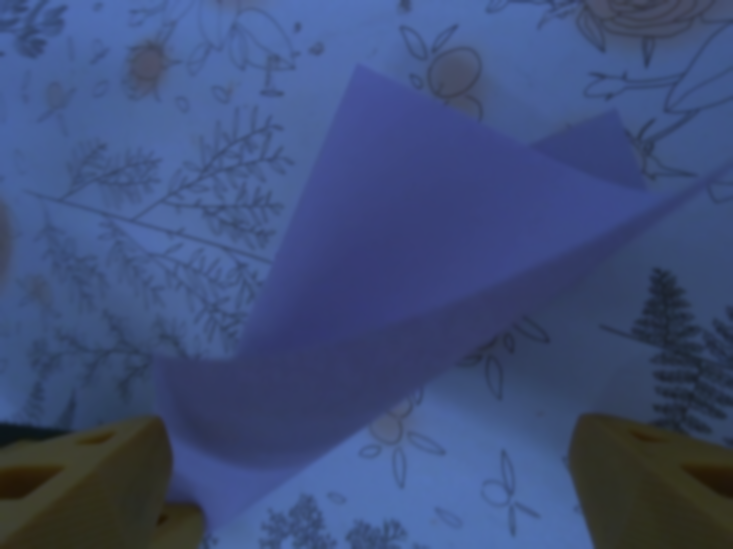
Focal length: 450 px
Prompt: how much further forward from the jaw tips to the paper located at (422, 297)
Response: 0.029 m

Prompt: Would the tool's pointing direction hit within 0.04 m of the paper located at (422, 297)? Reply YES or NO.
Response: YES

